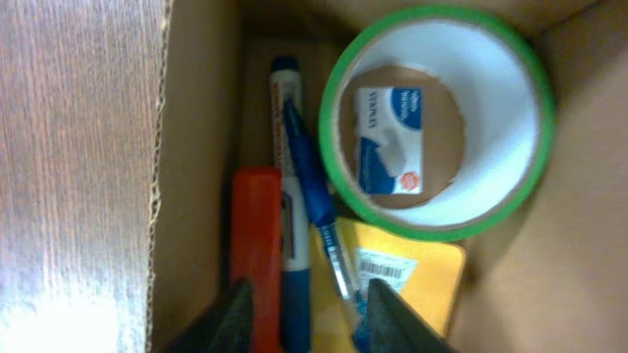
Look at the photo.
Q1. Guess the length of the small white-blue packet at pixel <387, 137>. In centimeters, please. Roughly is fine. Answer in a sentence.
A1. The estimated length of the small white-blue packet at pixel <387, 137> is 5cm.

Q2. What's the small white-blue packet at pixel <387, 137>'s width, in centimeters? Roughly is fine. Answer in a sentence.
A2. The real-world width of the small white-blue packet at pixel <387, 137> is close to 3cm.

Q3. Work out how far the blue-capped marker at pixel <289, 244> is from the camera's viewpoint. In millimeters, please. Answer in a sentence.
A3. In this image, the depth of the blue-capped marker at pixel <289, 244> is roughly 143mm.

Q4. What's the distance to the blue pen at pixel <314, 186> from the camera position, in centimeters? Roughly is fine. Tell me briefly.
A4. The depth of the blue pen at pixel <314, 186> is 14cm.

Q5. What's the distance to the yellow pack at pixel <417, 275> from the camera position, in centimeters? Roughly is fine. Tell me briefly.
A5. The depth of the yellow pack at pixel <417, 275> is 16cm.

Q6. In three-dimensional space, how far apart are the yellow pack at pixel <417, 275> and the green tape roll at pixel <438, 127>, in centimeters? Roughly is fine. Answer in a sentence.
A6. distance from the yellow pack at pixel <417, 275> to the green tape roll at pixel <438, 127> is roughly 8cm

